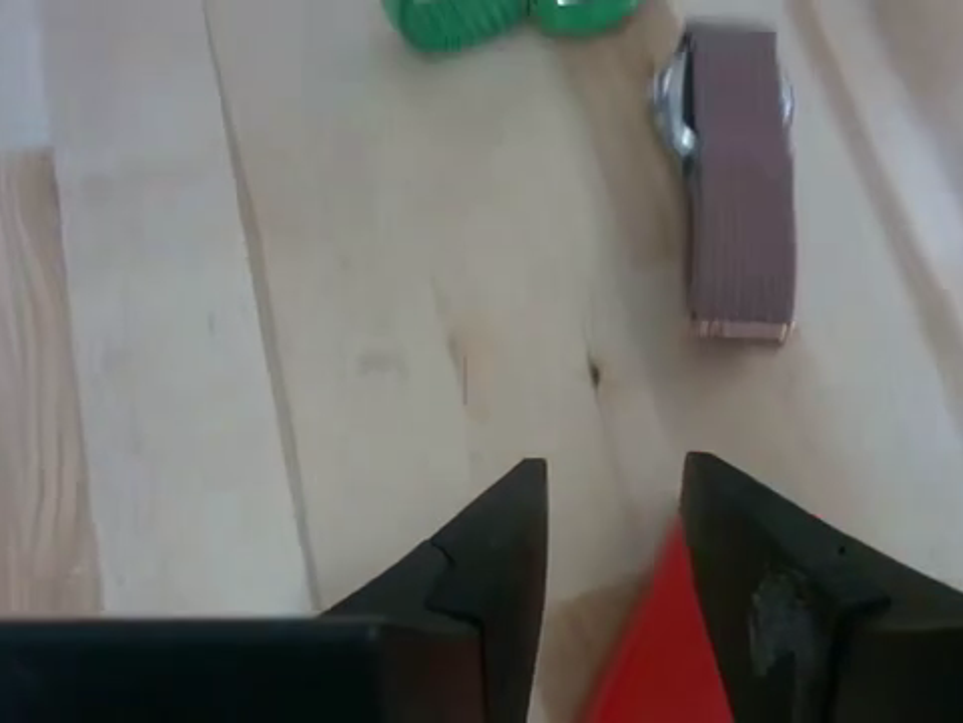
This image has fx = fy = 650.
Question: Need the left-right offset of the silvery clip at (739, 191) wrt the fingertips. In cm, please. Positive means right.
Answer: +3.1

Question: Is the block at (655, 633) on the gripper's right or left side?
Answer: right

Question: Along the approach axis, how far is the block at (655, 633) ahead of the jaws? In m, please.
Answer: 0.020

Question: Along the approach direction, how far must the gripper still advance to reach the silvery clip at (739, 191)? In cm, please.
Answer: 6.2

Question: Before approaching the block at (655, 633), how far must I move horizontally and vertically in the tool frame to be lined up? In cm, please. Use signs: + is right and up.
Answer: +1.1, -5.0

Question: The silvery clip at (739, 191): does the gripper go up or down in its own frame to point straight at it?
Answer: up

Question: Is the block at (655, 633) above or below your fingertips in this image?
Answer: below

